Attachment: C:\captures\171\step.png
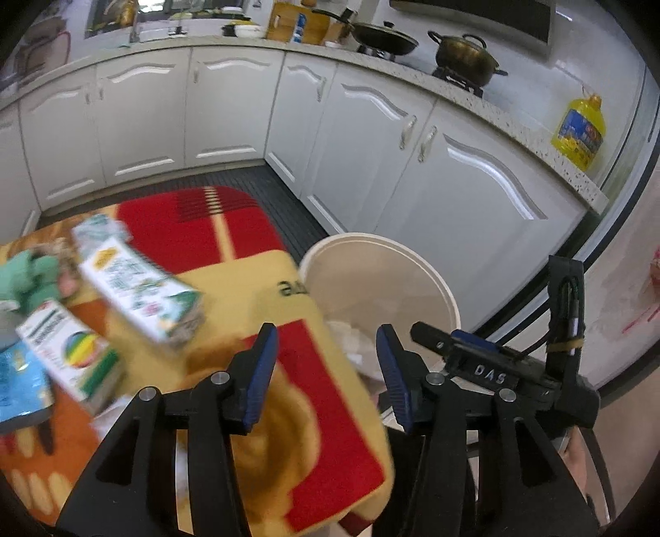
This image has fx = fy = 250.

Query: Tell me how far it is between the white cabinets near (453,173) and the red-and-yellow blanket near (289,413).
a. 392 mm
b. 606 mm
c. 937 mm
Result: b
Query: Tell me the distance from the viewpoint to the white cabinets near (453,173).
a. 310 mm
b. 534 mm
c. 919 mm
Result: b
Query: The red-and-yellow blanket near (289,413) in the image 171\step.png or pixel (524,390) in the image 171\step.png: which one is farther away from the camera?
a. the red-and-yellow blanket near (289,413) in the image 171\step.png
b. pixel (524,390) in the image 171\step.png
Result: a
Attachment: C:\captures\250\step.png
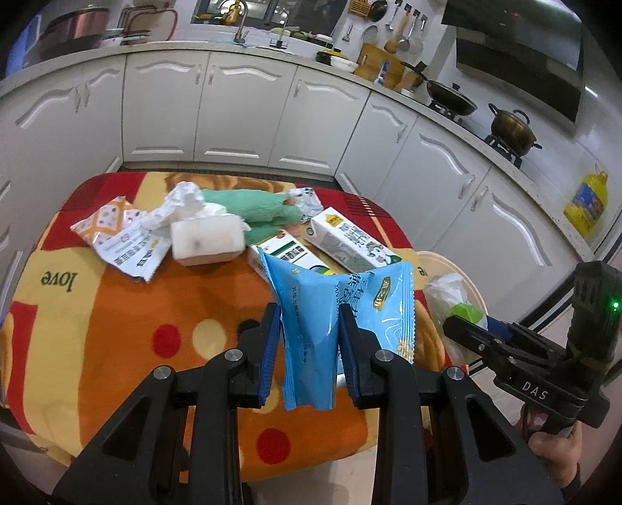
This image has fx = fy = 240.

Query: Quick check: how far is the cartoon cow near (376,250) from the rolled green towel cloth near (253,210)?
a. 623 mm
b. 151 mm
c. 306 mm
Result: b
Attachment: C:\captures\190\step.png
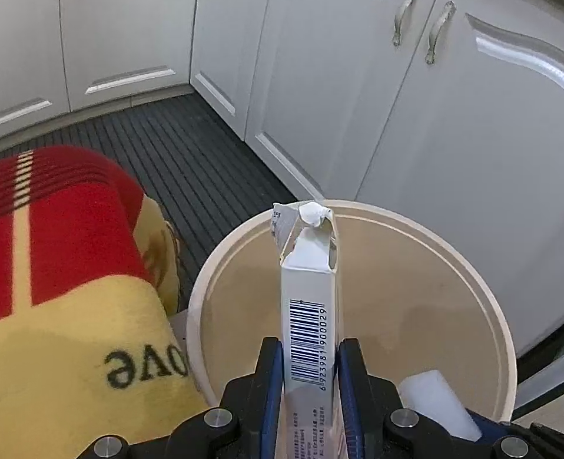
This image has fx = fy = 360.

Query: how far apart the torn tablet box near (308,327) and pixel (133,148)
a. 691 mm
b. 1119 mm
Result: b
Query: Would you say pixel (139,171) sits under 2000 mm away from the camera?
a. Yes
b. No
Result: a
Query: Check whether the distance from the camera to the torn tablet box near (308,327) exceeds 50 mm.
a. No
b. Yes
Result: b
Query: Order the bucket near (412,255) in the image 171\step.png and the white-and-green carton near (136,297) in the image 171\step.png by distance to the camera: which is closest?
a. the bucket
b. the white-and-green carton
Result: b
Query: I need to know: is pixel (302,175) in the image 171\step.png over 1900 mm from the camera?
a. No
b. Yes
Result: a
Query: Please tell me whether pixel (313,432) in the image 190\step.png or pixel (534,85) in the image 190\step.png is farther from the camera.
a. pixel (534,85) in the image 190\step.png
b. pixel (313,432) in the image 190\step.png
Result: a
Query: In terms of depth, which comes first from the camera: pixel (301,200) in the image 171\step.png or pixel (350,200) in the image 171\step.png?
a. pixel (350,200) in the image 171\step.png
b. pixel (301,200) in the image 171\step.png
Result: a
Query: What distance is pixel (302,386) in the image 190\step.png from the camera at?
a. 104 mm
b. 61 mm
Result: a
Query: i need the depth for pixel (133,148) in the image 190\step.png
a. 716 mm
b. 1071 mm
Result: b
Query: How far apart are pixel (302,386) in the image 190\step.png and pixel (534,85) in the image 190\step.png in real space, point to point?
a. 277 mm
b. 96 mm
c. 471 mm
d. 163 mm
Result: c
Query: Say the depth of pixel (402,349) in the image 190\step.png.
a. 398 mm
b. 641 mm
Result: a
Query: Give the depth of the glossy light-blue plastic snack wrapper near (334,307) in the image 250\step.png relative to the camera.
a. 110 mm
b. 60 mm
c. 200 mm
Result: a
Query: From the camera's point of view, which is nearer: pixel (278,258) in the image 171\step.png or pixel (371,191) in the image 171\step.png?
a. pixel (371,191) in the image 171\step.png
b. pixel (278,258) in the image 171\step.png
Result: b
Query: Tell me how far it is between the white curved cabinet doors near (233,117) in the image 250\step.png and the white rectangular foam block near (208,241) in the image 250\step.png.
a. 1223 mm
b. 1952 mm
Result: a
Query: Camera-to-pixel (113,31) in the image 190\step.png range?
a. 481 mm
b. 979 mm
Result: b
